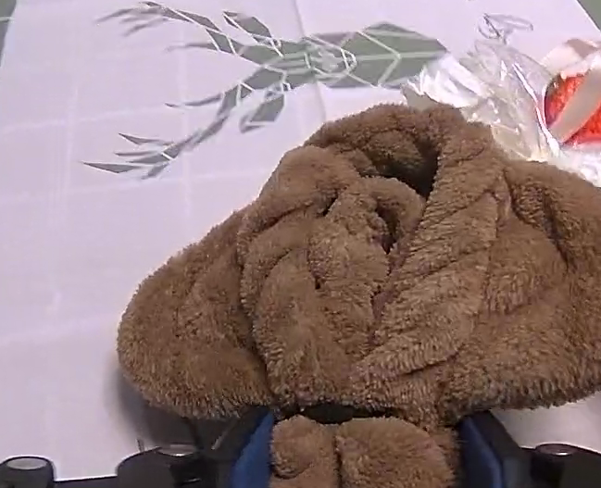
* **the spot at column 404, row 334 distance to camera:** 15.1 centimeters
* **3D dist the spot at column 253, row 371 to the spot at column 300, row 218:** 3.9 centimeters
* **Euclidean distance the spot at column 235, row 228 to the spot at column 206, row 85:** 12.3 centimeters
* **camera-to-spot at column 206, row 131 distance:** 26.8 centimeters
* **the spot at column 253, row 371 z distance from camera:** 16.1 centimeters
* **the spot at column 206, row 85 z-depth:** 28.4 centimeters
